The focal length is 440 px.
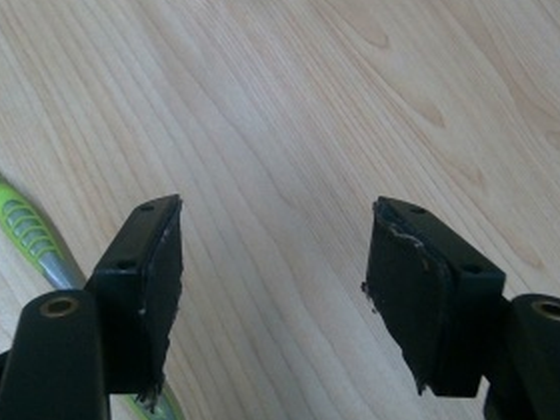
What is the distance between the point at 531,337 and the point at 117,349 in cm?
6.5

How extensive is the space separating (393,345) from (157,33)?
177 mm

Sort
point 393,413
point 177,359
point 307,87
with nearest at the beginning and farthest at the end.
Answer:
point 177,359
point 393,413
point 307,87

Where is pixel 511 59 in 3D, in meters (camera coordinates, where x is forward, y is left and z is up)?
(0.258, -0.128, 0.085)

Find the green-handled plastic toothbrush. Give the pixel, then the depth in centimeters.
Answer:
(15,217), 15.0 centimeters

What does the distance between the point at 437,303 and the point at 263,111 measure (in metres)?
0.145

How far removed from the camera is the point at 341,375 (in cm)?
18.3

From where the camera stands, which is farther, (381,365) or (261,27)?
(261,27)

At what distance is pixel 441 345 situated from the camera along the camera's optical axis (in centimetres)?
7.8

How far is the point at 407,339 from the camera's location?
3.45 inches

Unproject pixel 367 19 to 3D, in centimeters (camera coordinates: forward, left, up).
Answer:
(23.7, -4.6, 10.2)

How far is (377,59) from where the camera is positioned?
231mm

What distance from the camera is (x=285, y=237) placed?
7.54 inches

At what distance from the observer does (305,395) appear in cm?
17.7

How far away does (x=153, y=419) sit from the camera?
6.11 inches

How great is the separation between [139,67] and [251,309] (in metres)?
0.119

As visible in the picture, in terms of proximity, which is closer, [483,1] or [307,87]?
[307,87]

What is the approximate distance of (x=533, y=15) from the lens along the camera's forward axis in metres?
0.272
